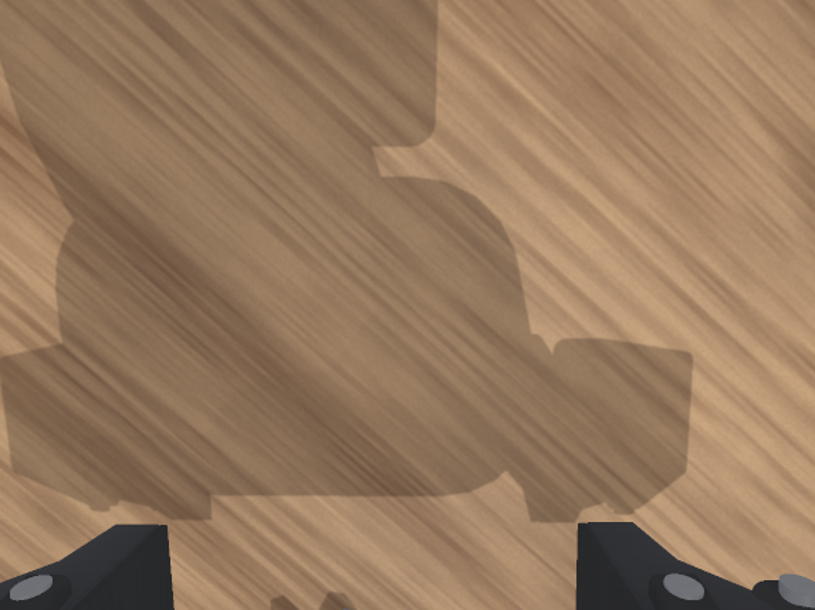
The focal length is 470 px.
- Gripper aimed at the point at (247, 166), within 4.2 cm?
= No
- gripper has to go right for the point at (452, 589)?
= Yes
- Report fingertip-to-point at (450, 353) range. (Unit: cm) Just the number.
= 4.9
